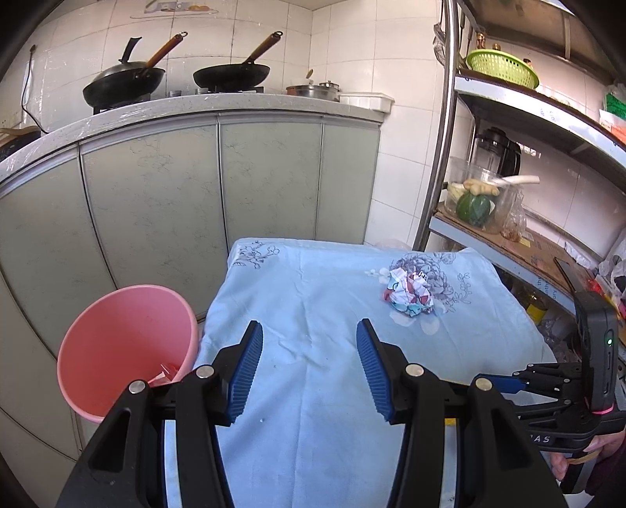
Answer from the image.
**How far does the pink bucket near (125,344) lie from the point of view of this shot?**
29.9 centimeters

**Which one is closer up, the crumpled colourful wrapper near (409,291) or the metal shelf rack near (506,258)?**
the crumpled colourful wrapper

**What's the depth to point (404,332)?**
28.5 centimeters

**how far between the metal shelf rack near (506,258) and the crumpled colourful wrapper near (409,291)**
38.0 centimeters

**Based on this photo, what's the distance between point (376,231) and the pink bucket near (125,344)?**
119.6 centimeters

